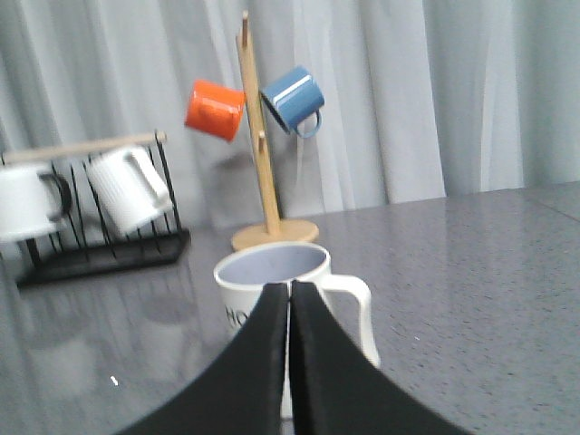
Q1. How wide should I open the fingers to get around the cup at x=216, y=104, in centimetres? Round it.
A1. I'd estimate 7cm.

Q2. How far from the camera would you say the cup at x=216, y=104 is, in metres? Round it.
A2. Estimated at 0.60m.

